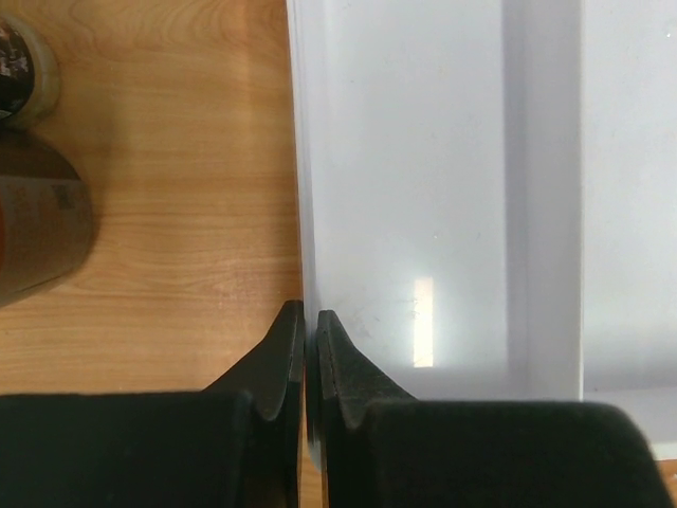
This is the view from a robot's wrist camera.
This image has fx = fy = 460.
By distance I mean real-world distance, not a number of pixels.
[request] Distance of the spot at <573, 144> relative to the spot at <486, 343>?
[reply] 0.071 m
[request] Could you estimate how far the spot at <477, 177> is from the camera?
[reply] 0.151 m
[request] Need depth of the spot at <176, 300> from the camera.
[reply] 0.178 m
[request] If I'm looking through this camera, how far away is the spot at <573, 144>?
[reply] 0.148 m
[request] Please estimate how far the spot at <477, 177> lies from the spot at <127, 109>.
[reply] 0.129 m
